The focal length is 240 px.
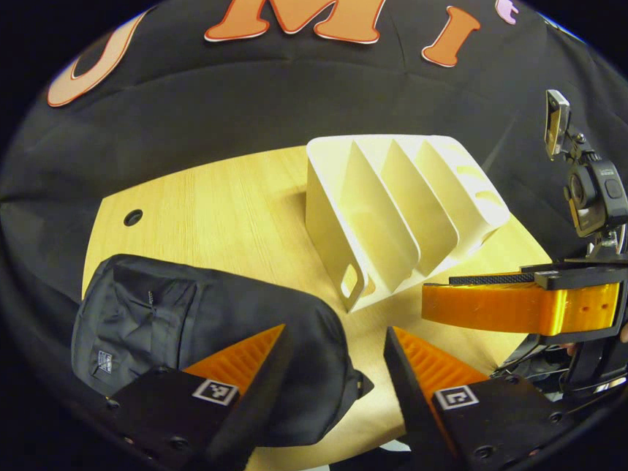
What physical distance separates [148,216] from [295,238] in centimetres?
36.5

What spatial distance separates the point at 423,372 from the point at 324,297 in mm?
283

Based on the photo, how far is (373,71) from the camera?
44.3 centimetres

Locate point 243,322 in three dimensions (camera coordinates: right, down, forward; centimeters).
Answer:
(-10.0, 13.5, 29.3)

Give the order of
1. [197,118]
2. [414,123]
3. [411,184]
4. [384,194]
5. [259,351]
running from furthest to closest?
[414,123] > [197,118] > [411,184] > [384,194] > [259,351]

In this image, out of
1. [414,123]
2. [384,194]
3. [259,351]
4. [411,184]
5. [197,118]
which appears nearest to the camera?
[259,351]

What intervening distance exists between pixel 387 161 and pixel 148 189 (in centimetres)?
60.3

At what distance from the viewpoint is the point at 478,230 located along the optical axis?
33.6 cm

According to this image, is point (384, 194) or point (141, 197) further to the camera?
point (141, 197)

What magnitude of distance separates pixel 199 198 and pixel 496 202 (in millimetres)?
626

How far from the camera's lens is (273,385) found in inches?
3.47

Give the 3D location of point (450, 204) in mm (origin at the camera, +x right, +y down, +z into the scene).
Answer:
(247, -67, 371)

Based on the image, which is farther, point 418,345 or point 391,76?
point 391,76

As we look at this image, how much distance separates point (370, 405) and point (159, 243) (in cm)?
50.1

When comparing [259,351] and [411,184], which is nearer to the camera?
[259,351]

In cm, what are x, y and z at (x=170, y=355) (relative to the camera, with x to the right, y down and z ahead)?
(-20.1, 17.9, 23.5)

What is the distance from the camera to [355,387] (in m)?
0.25

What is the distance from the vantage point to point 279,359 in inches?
4.30

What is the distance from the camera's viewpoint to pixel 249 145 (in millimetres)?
573

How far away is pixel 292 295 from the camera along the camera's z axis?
337mm

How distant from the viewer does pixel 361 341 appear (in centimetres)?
31.4

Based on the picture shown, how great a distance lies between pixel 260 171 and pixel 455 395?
1.951 ft

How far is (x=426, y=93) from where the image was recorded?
0.53 m
